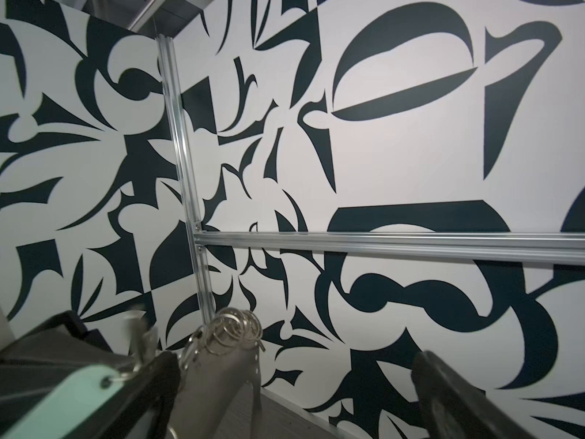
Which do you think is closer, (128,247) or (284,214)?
(284,214)

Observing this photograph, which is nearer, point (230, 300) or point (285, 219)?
point (285, 219)

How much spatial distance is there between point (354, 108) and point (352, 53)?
3.22 inches

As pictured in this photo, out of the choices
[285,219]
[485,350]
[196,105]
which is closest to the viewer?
[485,350]

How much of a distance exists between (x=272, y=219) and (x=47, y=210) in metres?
0.474

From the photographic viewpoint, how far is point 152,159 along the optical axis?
697 millimetres

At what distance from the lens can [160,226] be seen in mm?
710

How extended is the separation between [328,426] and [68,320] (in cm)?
59.5

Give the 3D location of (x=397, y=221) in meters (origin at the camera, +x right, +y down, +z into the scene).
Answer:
(0.181, 0.003, 0.419)

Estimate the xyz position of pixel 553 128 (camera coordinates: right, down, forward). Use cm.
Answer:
(31.5, -10.2, 29.0)

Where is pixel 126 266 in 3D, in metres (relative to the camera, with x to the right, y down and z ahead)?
(-0.425, 0.114, 0.641)

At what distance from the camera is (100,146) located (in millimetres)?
605

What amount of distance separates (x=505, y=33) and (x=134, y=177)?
0.778m

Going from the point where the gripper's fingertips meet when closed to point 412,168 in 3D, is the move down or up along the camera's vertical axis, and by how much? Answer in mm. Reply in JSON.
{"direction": "up", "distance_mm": 127}

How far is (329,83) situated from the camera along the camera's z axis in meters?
0.449

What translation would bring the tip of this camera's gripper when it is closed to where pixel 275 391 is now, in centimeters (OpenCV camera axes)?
(-4.7, 39.4, 58.3)

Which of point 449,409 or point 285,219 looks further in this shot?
point 285,219

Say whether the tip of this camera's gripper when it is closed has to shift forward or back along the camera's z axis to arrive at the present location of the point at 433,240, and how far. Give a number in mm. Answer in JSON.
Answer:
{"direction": "forward", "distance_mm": 266}

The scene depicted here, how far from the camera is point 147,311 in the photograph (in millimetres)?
677

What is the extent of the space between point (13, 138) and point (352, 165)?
0.661 m

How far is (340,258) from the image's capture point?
0.501 m

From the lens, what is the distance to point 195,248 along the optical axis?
76.9 cm

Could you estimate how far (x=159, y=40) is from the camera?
0.708 meters

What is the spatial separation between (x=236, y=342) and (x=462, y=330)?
0.404m

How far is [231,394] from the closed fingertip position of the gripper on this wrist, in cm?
6.4

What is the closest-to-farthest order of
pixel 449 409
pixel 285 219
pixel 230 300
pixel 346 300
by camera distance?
pixel 449 409, pixel 346 300, pixel 285 219, pixel 230 300

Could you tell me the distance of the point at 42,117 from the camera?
530 mm
